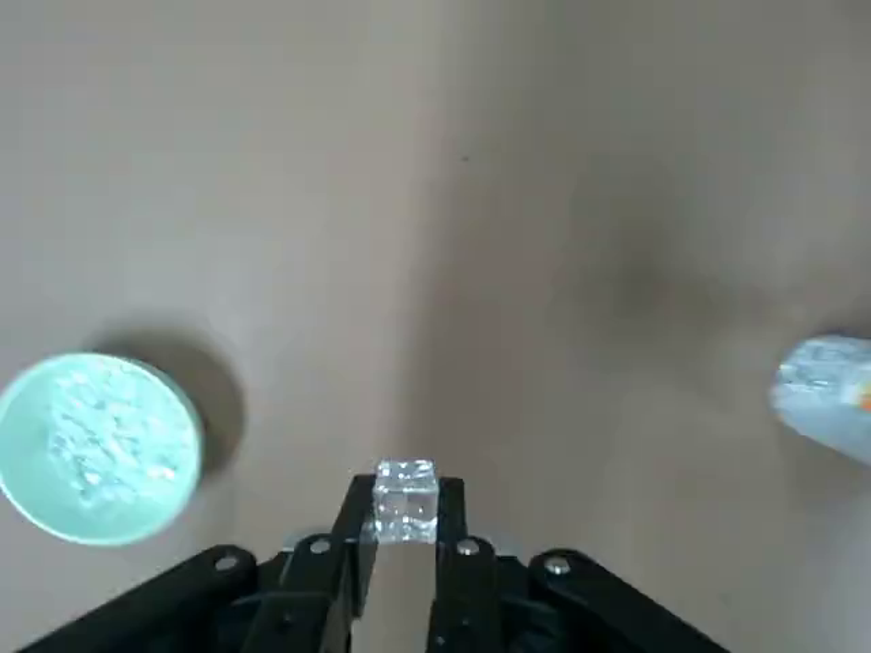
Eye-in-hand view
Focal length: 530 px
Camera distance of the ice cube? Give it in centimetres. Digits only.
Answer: 13.1
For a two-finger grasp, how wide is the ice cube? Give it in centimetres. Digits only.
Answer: 1.6
